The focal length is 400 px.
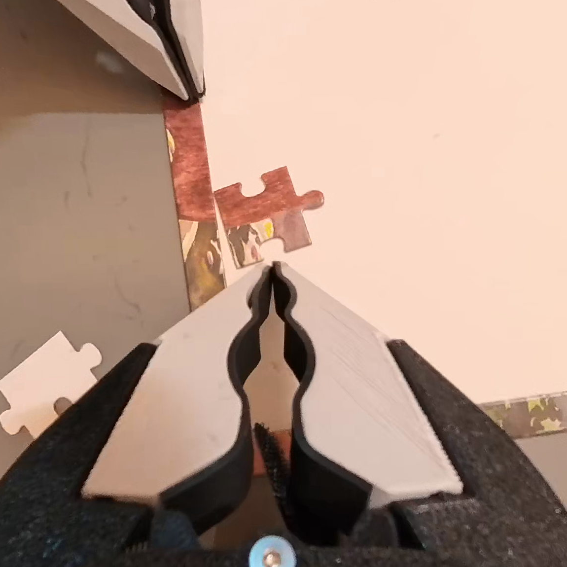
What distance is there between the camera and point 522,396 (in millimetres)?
145

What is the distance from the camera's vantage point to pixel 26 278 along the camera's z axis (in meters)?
0.165

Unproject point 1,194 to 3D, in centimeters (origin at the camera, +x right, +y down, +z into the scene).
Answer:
(-12.1, -3.8, 17.2)

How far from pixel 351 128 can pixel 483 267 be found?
0.249ft

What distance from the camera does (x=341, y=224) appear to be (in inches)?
6.31

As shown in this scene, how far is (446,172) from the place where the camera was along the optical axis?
0.160 metres

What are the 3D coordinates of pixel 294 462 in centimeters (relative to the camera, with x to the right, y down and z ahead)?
(0.2, 3.5, 7.6)

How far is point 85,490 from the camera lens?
0.062 m

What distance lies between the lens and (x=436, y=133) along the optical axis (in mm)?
163

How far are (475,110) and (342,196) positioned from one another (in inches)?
2.46

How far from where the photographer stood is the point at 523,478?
6.4cm

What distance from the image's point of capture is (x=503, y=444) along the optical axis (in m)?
0.070

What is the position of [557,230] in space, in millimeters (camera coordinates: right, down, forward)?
(104, -20, 154)

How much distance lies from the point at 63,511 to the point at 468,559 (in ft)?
0.196

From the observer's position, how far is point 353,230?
0.159 metres

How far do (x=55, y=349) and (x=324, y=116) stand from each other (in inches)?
5.73
